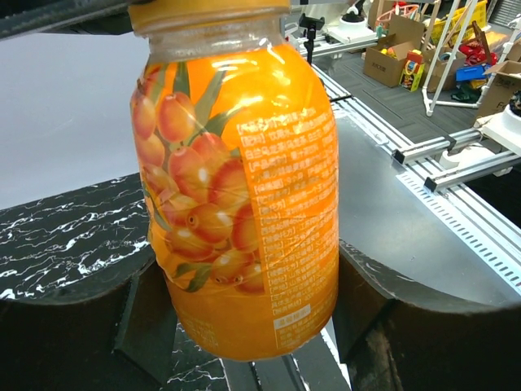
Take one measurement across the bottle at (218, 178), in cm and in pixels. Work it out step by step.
Actual span ~ 5.3 cm
Endpoints: (143, 187), (337, 165)
Apparent span = sqrt((337 - 143)**2 + (187 - 165)**2) = 195 px
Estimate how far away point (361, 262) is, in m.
0.105
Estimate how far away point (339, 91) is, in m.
1.080
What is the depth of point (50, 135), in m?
0.736
